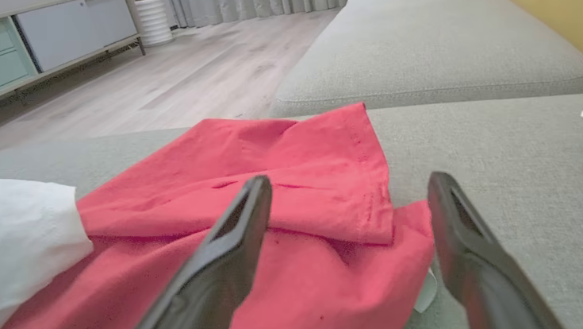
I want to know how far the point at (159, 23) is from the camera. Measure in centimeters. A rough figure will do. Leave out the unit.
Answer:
331
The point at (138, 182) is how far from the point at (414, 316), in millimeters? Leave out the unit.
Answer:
211
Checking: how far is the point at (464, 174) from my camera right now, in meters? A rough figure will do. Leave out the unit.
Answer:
0.29
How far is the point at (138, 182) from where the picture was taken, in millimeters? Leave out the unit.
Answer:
298
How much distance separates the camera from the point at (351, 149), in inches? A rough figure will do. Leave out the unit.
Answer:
10
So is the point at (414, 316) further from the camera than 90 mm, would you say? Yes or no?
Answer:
yes
